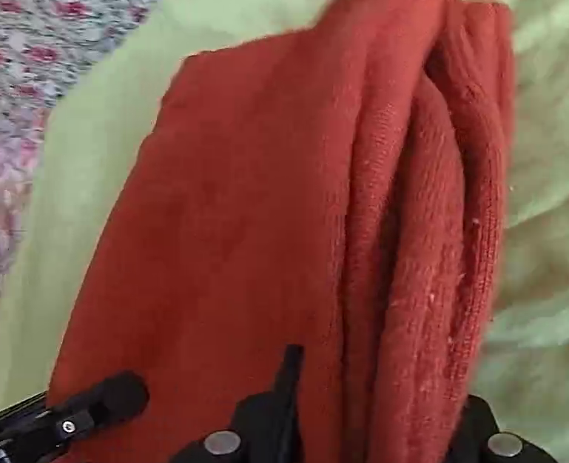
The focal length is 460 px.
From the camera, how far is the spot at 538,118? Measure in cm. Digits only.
13.5
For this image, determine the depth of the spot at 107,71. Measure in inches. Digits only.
19.4
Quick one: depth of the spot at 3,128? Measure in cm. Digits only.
66.5
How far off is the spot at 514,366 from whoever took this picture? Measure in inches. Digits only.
4.3
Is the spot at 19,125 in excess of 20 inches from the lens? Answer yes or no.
Yes.
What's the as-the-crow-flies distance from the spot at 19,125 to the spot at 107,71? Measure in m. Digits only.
0.300
